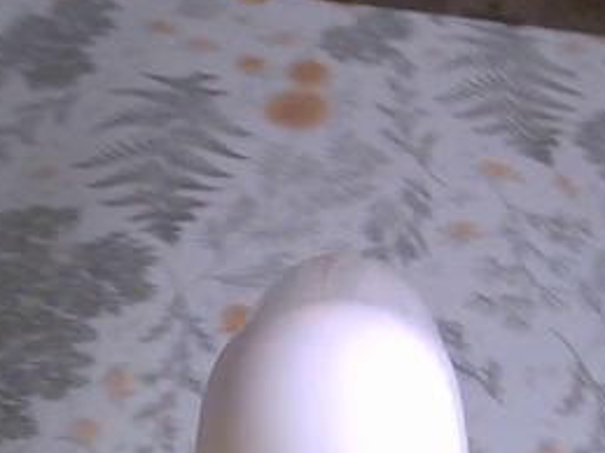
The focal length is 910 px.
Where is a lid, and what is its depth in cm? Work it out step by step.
Pixel: (332, 430)
Edges: (204, 401), (459, 401)
Apparent size = 459 − 204 = 255 px
Physical size ≈ 1.9 cm
Depth = focal length × physical size ÷ apparent size = 910 × 1.9 ÷ 255 = 6.8 cm
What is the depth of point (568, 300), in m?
0.47
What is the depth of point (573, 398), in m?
0.43
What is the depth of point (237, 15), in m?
0.66
